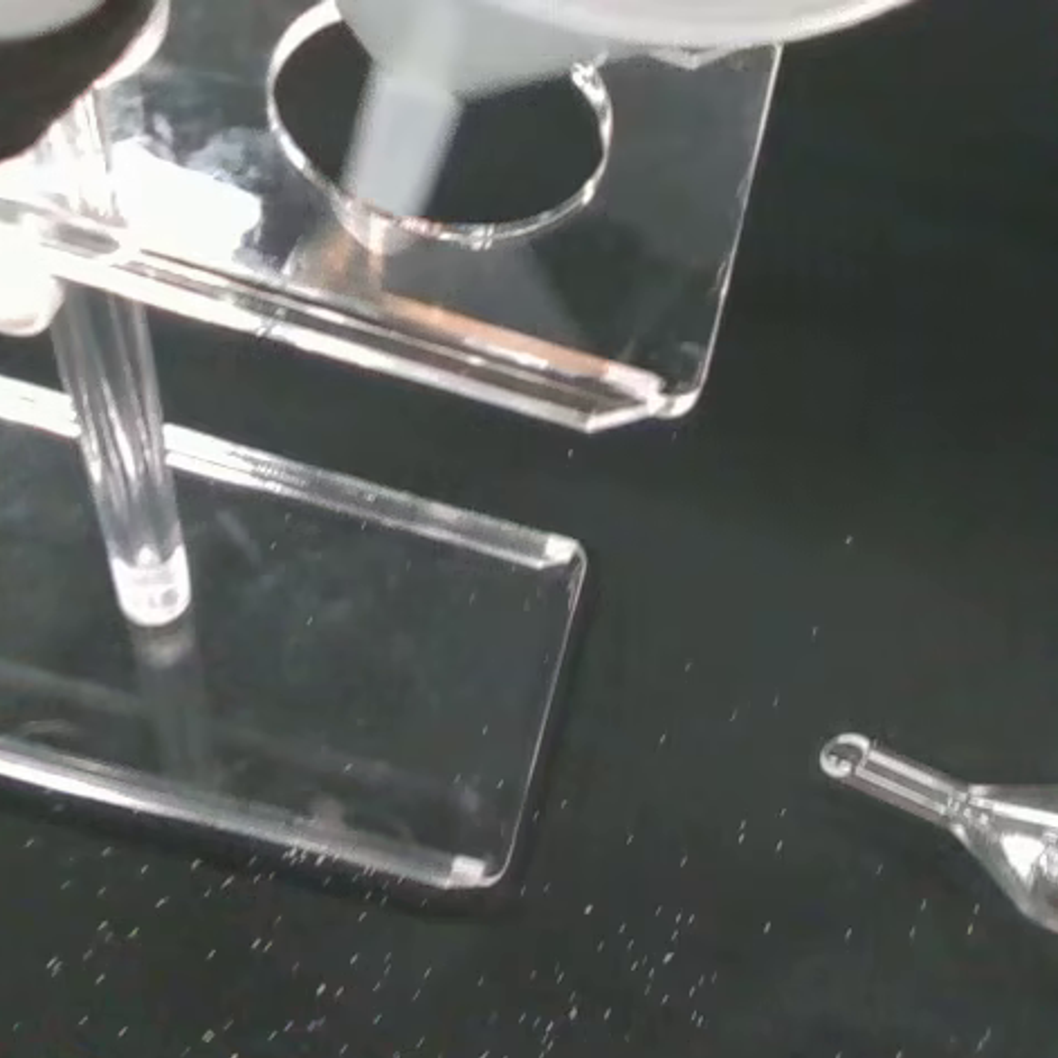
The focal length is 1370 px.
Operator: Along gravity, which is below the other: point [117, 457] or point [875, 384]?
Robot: point [875, 384]
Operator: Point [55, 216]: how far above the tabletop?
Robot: about 184 millimeters
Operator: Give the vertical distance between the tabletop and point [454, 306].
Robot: about 186 millimeters
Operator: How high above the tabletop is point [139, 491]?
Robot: about 63 millimeters
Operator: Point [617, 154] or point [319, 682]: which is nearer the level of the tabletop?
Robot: point [319, 682]
